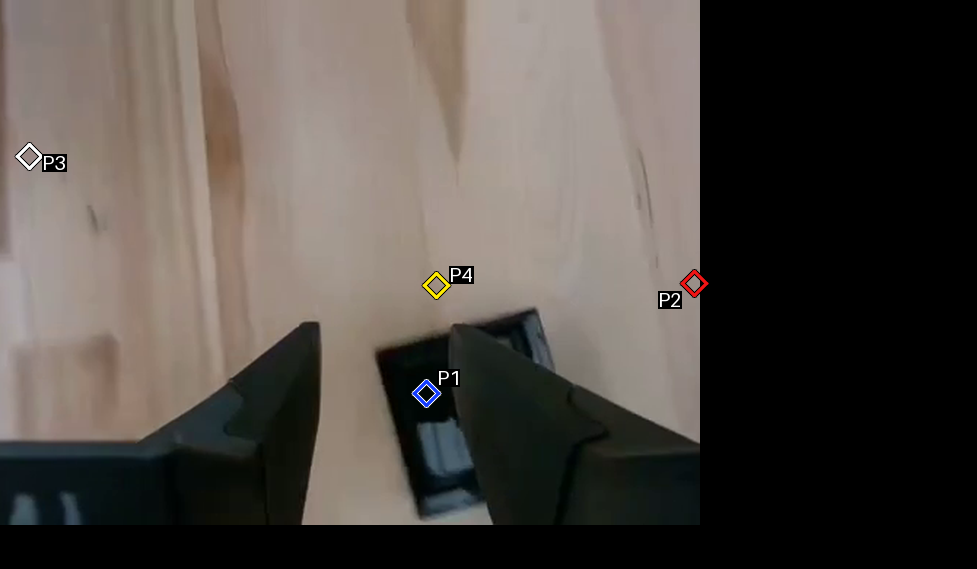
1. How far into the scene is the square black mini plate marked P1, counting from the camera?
18.8 centimeters
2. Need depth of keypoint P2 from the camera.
20.3 centimeters
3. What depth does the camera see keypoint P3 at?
21.3 centimeters
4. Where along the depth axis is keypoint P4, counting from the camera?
20.4 centimeters
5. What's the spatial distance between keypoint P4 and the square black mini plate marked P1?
4.6 centimeters
